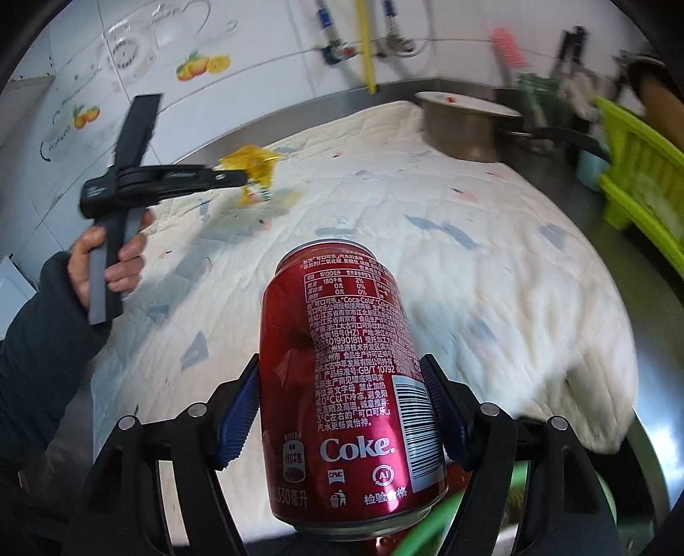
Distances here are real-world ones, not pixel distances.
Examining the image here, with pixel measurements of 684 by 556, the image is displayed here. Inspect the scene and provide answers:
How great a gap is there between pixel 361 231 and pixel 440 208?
100mm

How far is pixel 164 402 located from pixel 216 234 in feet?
0.842

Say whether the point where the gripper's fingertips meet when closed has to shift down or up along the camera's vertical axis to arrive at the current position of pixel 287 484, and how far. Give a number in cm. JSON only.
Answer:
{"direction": "down", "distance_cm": 2.5}

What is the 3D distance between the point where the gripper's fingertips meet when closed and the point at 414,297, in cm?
11.3

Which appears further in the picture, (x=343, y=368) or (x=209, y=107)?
(x=209, y=107)

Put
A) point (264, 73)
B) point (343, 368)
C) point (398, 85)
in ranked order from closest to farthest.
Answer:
point (343, 368), point (264, 73), point (398, 85)

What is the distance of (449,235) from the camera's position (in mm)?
257

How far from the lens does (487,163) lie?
1.136 ft

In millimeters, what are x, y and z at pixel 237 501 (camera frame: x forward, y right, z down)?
(138, -77, 157)

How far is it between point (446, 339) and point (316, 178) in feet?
1.081

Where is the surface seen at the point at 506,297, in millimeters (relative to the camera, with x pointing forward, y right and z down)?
(196, 144, 6)

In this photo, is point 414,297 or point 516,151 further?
point 516,151

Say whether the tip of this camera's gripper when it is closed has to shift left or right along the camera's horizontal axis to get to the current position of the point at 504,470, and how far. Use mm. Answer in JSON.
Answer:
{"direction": "right", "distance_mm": 41}

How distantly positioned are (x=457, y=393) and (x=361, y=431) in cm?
3.8

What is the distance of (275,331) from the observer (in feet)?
0.317

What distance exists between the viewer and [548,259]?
0.204 metres

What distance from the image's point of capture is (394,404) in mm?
74

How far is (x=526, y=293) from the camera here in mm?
190

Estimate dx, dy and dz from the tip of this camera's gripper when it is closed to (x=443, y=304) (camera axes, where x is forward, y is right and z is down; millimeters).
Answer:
(78, 84, -25)

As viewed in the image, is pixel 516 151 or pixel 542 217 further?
pixel 516 151

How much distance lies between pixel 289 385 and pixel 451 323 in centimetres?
15.4

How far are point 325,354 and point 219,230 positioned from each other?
1.177ft

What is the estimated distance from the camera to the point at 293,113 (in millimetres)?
407

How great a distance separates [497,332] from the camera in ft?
0.590

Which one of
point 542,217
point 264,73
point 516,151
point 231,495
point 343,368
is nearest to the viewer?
point 343,368

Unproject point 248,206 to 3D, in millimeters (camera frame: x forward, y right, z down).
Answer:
(394, -151, -136)

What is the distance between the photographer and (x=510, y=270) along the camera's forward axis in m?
0.211
